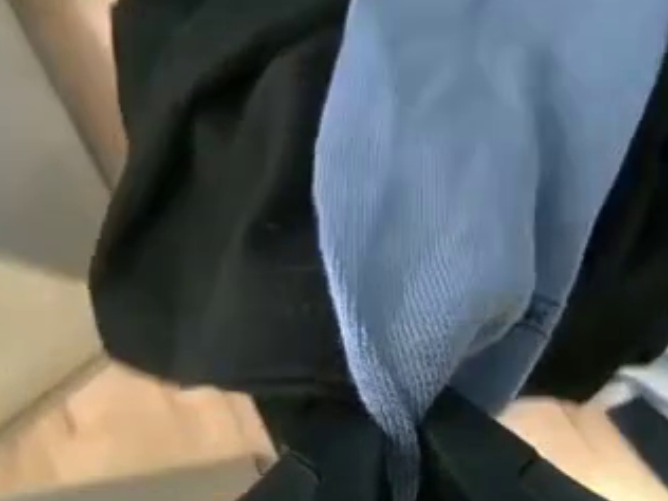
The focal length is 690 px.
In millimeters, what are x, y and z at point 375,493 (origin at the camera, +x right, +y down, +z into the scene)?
(4, 23, 65)

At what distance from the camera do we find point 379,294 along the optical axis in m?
0.100

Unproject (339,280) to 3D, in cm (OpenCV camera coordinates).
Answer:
(0.1, 0.4, 10.1)

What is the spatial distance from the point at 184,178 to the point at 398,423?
111 mm

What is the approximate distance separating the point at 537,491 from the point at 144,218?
0.457ft

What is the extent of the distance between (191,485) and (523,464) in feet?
0.647

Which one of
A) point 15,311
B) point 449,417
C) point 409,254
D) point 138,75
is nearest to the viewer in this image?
point 449,417

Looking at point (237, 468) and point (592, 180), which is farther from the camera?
point (237, 468)

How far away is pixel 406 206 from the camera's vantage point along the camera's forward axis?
0.355ft

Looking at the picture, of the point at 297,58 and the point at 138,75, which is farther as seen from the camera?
the point at 138,75

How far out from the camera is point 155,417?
32.2 cm

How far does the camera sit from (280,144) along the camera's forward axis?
0.470 ft

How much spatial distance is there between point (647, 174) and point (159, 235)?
13.0 centimetres

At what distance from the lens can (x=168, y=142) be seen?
0.173 metres

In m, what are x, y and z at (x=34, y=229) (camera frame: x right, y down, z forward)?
(-0.116, -0.008, 0.263)

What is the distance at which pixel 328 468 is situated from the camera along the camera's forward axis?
0.068 meters

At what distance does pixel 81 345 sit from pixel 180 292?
0.532 feet

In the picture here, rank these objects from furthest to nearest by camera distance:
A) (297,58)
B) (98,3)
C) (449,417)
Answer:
(98,3), (297,58), (449,417)

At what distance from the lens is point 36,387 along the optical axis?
0.322 m

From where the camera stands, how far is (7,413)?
0.327 m

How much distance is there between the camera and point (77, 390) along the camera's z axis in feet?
1.107

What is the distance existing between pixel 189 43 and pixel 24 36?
26.5cm

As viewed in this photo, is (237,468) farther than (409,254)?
Yes
